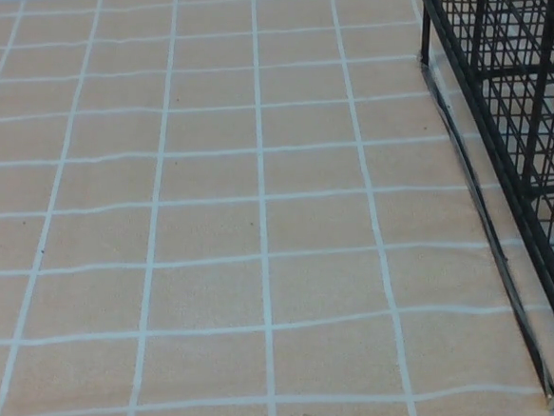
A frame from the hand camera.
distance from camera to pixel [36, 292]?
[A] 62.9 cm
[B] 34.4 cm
[B] 34.4 cm
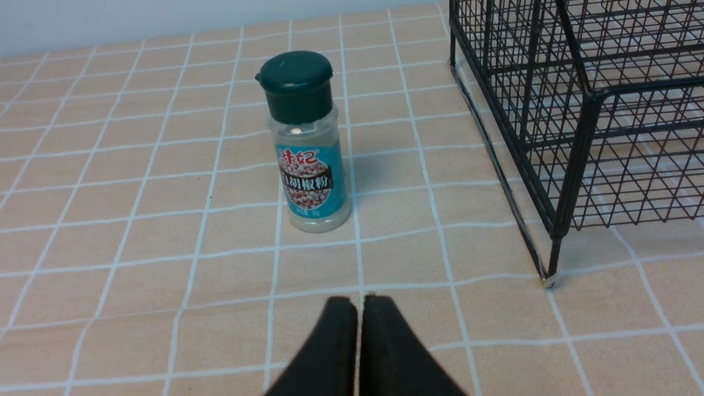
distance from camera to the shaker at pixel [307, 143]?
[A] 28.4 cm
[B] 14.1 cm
[A] 28.4 cm
